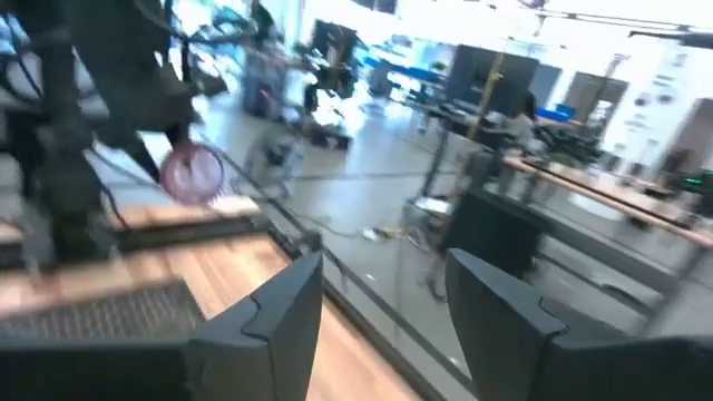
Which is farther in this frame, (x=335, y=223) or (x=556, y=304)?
(x=335, y=223)

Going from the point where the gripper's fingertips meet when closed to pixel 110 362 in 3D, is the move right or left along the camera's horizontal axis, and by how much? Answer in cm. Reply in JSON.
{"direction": "left", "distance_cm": 3.4}

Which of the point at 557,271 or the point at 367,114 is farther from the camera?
the point at 367,114

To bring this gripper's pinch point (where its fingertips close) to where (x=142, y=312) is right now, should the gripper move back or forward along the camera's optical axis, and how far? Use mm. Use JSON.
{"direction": "forward", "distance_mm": 275}

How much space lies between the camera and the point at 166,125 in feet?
1.148

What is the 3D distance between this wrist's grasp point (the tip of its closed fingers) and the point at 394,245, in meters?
2.683

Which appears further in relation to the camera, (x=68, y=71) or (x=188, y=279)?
(x=188, y=279)

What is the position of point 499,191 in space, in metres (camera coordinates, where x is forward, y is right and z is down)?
(2.782, 1.119, -0.082)

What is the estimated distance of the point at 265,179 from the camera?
9.700 feet

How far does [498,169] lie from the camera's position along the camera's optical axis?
2759 millimetres

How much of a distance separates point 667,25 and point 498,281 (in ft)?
15.624

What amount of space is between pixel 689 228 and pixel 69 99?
9.227 feet

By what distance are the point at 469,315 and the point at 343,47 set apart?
4.807 meters

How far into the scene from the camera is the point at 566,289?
262.3 cm

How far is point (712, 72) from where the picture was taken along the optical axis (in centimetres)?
312.1

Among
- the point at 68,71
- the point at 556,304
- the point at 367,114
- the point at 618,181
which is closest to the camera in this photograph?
the point at 556,304

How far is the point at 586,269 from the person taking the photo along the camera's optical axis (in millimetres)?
2737

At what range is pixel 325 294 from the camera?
69.7cm

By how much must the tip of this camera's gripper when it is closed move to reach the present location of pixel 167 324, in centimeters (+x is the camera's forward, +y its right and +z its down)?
(26.8, -20.6, 11.1)

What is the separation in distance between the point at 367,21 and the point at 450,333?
4.617 metres

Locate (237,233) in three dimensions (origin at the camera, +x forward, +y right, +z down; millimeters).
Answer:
(803, -258, 70)

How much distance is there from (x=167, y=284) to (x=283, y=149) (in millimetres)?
2597

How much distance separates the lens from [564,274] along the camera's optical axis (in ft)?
8.963

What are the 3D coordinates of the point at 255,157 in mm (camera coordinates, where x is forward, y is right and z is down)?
(2808, -764, -341)

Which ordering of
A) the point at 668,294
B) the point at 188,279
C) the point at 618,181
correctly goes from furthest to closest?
the point at 618,181, the point at 668,294, the point at 188,279

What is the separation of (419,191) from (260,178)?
1.843m

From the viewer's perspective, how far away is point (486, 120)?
8.693ft
